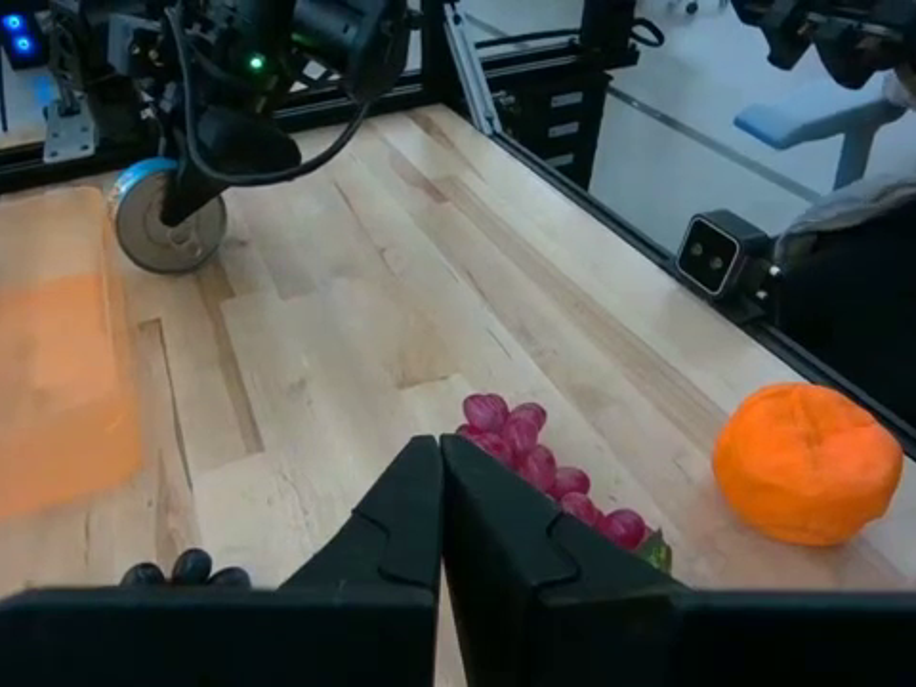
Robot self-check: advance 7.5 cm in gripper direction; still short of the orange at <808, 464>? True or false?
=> true
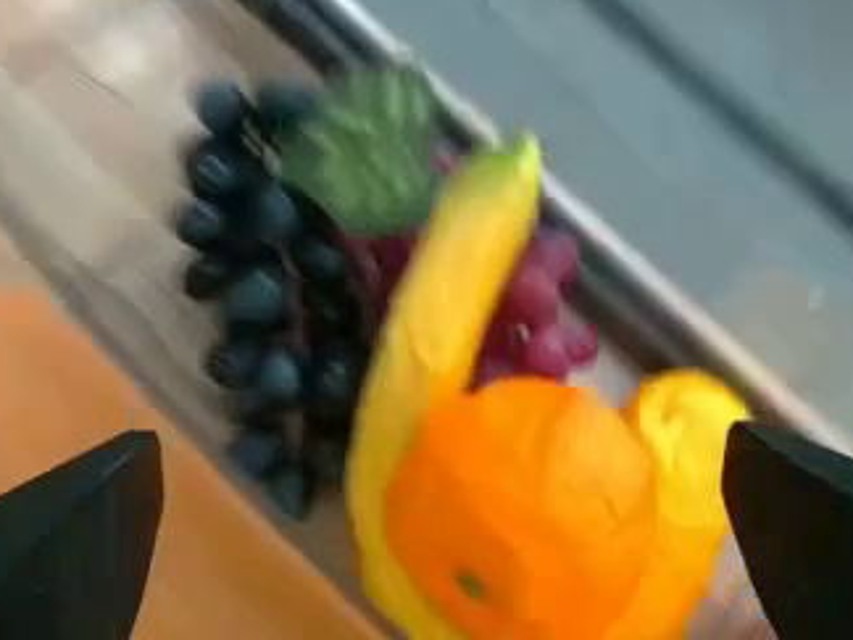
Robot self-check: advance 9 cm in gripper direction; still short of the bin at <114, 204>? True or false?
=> true
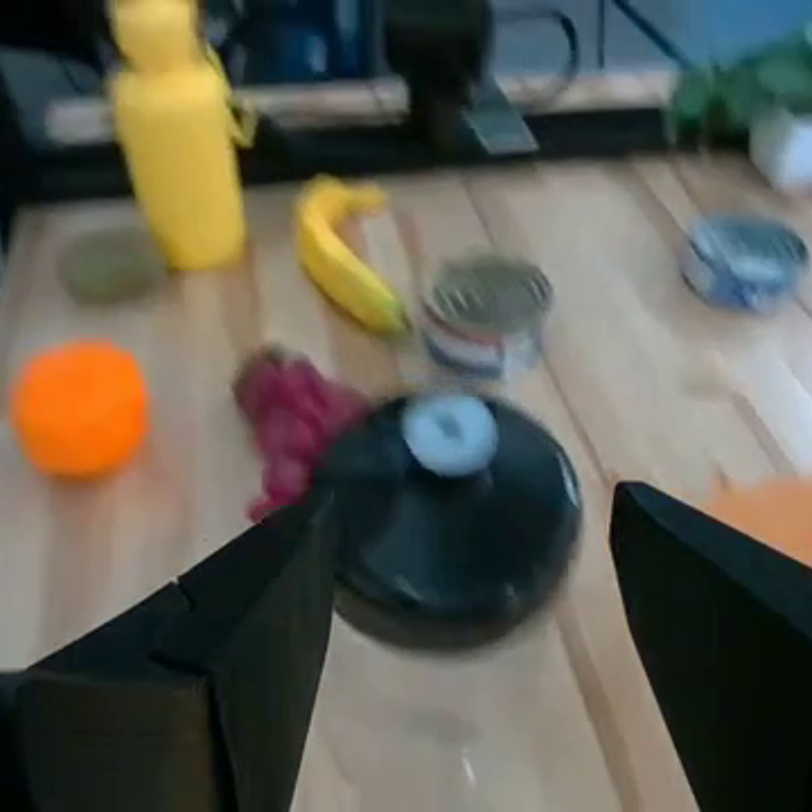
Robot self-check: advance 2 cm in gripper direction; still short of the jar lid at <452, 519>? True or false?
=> true
